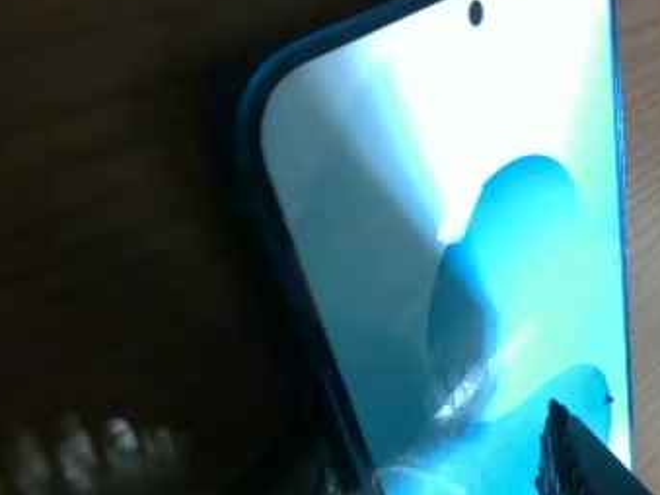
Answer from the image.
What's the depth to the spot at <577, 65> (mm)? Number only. 93
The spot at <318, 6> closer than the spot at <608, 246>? Yes
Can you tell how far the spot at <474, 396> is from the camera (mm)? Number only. 98
